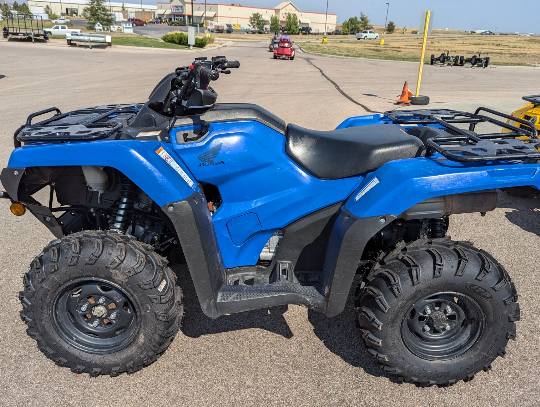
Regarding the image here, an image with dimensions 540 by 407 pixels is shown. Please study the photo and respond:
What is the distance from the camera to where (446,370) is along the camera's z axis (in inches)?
101

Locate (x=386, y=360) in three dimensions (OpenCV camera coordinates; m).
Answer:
(0.71, 0.95, 2.53)

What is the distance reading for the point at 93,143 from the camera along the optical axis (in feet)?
8.13

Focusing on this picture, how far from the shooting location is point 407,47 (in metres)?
47.3

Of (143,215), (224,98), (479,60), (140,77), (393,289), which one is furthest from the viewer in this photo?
(479,60)

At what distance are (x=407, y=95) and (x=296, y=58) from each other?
18.6 metres

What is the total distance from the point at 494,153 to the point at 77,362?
2817 mm

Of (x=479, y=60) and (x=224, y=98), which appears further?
(x=479, y=60)

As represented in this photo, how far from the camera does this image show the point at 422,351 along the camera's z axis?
8.64 feet

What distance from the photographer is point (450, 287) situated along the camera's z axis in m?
2.45

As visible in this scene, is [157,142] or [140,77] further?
[140,77]

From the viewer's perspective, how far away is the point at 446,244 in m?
2.56

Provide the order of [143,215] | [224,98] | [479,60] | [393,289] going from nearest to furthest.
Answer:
[393,289] → [143,215] → [224,98] → [479,60]

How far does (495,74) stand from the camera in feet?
71.6

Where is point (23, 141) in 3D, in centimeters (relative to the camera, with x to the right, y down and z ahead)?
(-157, -40, 269)

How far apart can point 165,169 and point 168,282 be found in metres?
0.70

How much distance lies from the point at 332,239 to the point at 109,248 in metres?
1.33

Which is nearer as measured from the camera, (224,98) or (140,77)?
(224,98)

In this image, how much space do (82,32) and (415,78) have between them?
3221 centimetres

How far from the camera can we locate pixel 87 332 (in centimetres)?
274

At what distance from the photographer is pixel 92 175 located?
106 inches

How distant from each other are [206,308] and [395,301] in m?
1.15

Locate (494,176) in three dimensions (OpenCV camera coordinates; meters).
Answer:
(1.30, -0.16, 2.39)
